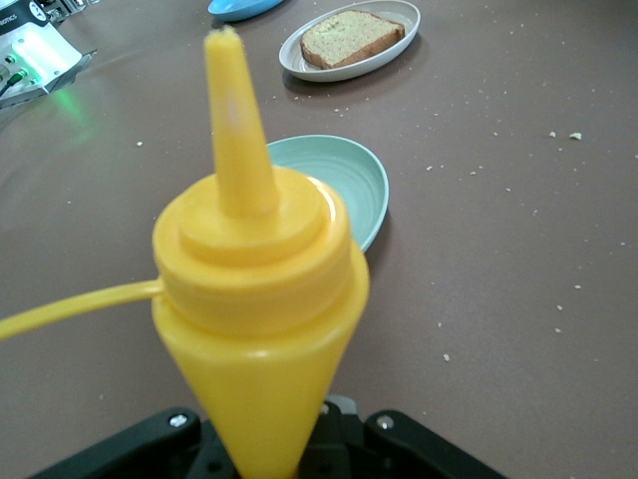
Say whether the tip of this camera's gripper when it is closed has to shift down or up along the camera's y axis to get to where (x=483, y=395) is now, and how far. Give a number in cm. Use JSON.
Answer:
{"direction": "down", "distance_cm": 2.9}

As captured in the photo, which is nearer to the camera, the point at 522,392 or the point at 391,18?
the point at 522,392

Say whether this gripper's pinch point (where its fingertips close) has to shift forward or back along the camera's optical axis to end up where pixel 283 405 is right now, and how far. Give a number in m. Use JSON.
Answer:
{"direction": "back", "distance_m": 0.080}

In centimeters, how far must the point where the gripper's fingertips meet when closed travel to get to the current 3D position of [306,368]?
9.4

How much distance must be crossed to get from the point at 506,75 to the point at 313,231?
16.94 inches

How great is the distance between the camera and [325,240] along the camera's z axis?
0.236 feet

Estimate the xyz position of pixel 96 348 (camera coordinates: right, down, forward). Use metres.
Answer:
(-0.194, 0.093, 0.330)

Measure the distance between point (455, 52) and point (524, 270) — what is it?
0.326 metres

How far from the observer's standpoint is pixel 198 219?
7.1 centimetres

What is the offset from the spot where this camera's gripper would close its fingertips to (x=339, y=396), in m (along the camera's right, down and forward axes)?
(0.022, 0.035, 0.071)

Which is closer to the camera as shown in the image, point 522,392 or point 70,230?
point 522,392

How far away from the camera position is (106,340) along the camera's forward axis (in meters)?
0.333

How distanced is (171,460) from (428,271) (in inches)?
8.67

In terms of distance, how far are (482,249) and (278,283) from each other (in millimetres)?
250

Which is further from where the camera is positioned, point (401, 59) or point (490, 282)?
point (401, 59)

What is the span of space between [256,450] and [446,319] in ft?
0.635

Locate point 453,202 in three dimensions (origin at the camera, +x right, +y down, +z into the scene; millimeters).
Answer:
(109, -32, 320)

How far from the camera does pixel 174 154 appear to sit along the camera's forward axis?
0.508 m

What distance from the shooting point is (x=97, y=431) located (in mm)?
278

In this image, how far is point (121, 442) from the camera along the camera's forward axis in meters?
0.101

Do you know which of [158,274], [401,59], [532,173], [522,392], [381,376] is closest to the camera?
[522,392]

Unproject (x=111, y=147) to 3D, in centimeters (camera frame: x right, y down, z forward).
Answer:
(-31.7, -14.1, 57.7)

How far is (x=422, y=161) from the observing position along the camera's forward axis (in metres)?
0.363

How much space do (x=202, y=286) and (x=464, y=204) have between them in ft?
0.940

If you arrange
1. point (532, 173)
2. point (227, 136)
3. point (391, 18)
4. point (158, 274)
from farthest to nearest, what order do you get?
point (391, 18)
point (158, 274)
point (532, 173)
point (227, 136)

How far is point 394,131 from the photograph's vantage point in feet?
1.323

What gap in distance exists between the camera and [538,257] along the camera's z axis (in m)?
0.266
